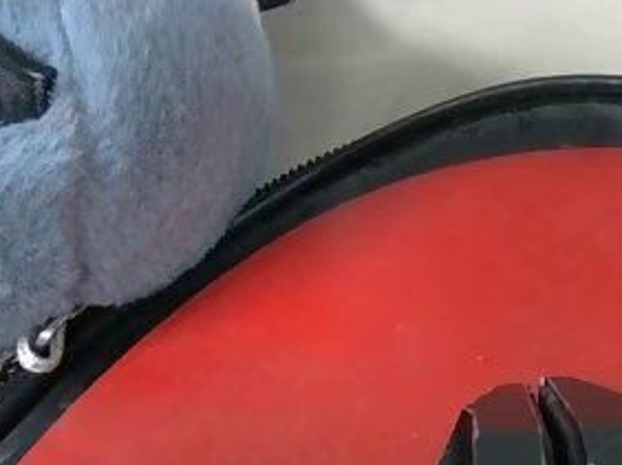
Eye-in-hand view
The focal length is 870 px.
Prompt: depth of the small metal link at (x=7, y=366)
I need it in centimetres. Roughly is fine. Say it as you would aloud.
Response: twelve centimetres

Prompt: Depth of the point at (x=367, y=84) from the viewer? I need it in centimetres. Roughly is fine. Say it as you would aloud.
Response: seventeen centimetres

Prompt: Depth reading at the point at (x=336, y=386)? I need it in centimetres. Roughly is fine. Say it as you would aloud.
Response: eleven centimetres

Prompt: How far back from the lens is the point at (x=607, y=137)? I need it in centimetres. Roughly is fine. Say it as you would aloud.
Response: thirteen centimetres

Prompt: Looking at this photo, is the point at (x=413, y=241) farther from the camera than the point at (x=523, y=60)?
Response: no

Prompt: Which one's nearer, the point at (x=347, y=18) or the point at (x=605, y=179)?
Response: the point at (x=605, y=179)

